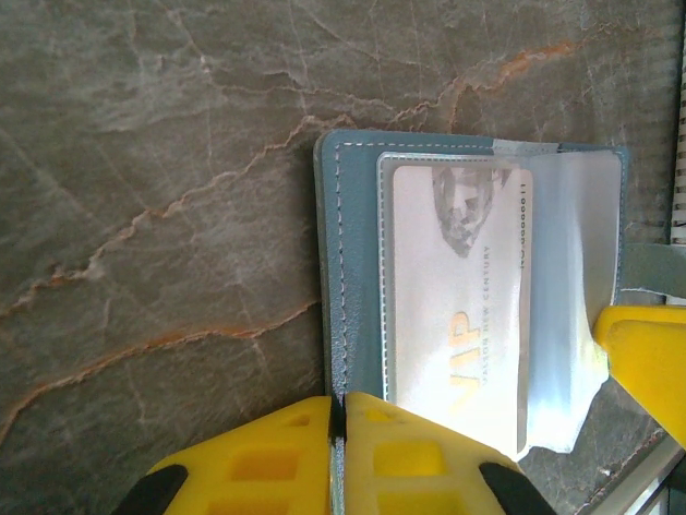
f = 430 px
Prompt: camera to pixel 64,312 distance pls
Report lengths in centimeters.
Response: 6.2 cm, roughly.

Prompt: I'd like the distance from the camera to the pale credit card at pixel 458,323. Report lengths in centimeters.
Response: Roughly 11.0 cm from the viewpoint.

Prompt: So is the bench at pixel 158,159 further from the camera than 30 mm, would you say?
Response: Yes.

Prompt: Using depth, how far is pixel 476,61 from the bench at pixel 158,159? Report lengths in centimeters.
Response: Best guess: 9.5 cm.

